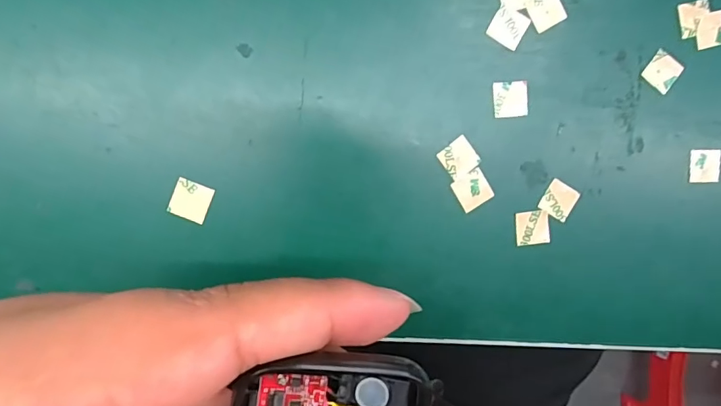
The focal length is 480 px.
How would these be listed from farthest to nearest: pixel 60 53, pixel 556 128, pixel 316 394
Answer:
pixel 556 128, pixel 60 53, pixel 316 394

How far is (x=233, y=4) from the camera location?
0.637ft

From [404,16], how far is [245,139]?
0.085 metres

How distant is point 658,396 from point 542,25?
1.008m

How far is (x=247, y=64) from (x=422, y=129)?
0.079m

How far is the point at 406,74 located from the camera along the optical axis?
0.206 metres

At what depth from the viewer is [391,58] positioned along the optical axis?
20.4 cm

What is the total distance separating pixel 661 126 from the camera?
22.0 centimetres

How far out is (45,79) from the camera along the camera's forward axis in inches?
7.46

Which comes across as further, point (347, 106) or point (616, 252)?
point (616, 252)

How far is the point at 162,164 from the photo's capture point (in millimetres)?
198

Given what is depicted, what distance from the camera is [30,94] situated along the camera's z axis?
0.189 metres

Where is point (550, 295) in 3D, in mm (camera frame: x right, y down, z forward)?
(89, 43, 223)

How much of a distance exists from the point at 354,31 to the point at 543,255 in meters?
0.131

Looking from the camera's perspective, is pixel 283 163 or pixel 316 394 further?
pixel 283 163

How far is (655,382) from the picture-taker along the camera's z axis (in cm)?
96.0

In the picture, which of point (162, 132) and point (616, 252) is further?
point (616, 252)

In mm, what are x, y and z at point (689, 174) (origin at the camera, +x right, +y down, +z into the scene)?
(155, -14, 224)

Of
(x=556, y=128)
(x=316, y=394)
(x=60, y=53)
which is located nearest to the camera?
(x=316, y=394)

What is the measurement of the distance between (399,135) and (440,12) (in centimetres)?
5.5

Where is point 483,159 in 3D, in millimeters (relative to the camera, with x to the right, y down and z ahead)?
(55, -19, 213)

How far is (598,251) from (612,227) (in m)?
0.013

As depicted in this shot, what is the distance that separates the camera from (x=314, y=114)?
0.203 metres
